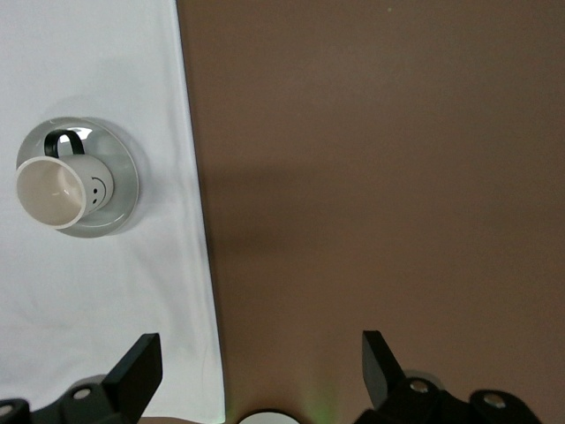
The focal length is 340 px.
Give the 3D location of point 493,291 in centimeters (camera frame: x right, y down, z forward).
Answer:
(33.7, 12.6, 54.8)

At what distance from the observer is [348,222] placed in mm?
528

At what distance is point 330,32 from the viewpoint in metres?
0.458

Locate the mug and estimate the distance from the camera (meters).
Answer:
(60, 190), 0.524 meters

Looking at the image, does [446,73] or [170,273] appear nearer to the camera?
[446,73]

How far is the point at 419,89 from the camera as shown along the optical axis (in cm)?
47.3

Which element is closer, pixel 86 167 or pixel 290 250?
pixel 86 167

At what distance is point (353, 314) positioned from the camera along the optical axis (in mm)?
571

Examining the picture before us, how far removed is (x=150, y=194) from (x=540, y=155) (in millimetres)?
583

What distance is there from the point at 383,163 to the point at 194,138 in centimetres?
28.1

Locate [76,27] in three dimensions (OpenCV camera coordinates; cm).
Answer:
(-28.9, -25.7, 46.9)

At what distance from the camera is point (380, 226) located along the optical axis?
0.528 m

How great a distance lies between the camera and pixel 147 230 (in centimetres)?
54.5

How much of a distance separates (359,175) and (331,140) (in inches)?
2.61

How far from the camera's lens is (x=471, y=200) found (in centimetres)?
51.1

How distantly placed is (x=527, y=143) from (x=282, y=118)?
35.5 cm

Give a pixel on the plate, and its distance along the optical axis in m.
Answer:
[122,177], 0.519 m

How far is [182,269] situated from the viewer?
56.0 centimetres
